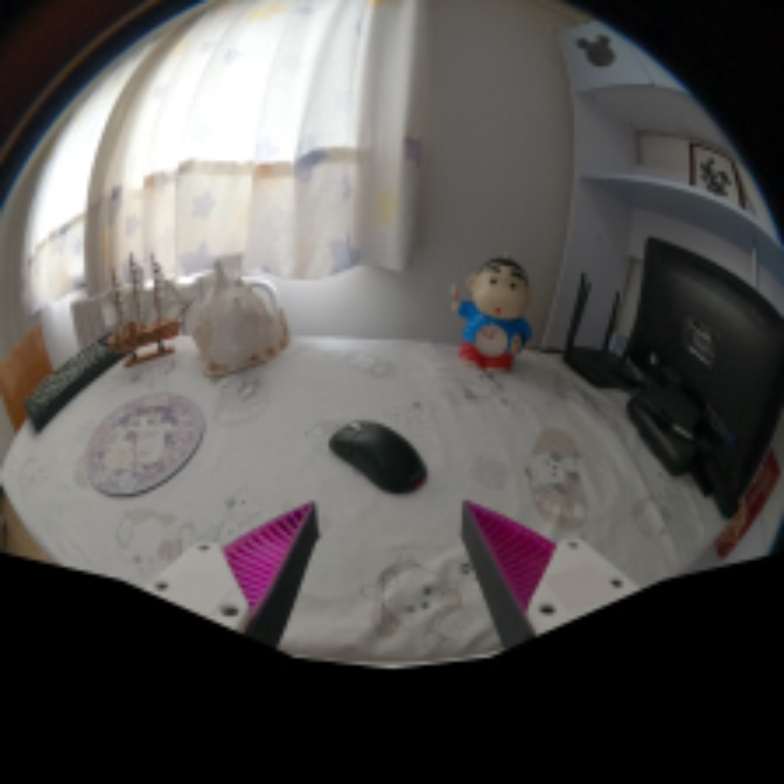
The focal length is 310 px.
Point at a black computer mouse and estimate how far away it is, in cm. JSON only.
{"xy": [376, 453], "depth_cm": 33.9}
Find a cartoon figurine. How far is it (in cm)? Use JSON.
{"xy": [491, 323], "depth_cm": 54.3}
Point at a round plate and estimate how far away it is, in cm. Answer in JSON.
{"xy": [145, 442], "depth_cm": 31.4}
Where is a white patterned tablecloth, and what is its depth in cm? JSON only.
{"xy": [355, 547], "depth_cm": 26.2}
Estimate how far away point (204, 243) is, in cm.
67.2
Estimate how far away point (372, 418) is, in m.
0.433
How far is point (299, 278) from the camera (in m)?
0.701
